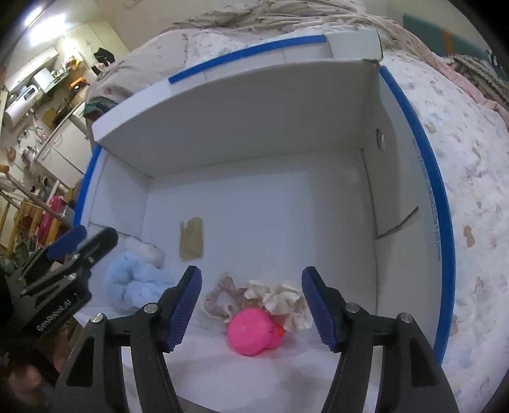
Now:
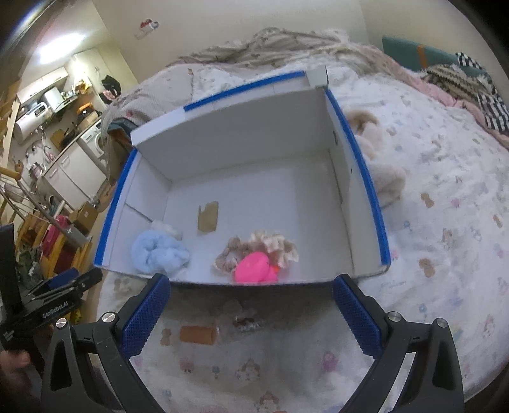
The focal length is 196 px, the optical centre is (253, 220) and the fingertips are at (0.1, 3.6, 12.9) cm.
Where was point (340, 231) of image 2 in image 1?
[370, 275]
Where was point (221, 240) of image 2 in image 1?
[211, 272]
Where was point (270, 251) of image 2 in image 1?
[274, 314]
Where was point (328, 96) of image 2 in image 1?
[382, 75]
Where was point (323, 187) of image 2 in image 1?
[352, 206]
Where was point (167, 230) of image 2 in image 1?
[144, 253]
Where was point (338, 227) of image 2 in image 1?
[368, 270]
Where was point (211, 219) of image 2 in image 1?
[195, 244]
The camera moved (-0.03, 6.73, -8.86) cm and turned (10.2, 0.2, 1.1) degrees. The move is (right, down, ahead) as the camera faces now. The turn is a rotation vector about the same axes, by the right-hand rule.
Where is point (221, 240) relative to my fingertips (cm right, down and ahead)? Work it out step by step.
In image 1: (211, 272)
Lens distortion: small
Without the rotation = (211, 272) rotated by (-10.2, -0.2, -1.1) degrees = (209, 313)
Shift in y = 313 − 240 = 73 px
Pixels from centre = 313 − 220 = 93 px
Depth = (focal length × move down − pixels from centre × move ahead) ÷ shift = (196 × 6.73 − 93 × (-8.86)) ÷ 73 = (1319.08 − (-823.98)) ÷ 73 = 2143.06 ÷ 73 = 29.4 cm
Right of the camera = (x − centre x) × depth ÷ focal length = (221 − 253) × 29.4 ÷ 196 = -4.8 cm
Down from the camera = (y − centre y) × depth ÷ focal length = (240 − 220) × 29.4 ÷ 196 = 3.0 cm
From the fingertips = (right, down, depth) − fingertips = (-4.8, 3.0, 29.4) − (0.1, 3.6, 12.9) = (-4.9, -0.6, 16.5) cm
Between the fingers? no
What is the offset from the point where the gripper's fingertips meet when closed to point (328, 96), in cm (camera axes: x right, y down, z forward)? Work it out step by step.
In image 1: (382, 75)
Lens distortion: too large to triangulate
Depth ≈ 19.4 cm
Right of the camera ≈ 9.3 cm
Down from the camera ≈ -15.4 cm
From the fingertips = (right, down, depth) − fingertips = (9.3, -15.4, 19.4) − (0.1, 3.6, 12.9) = (9.2, -19.0, 6.5) cm
Between the fingers? no
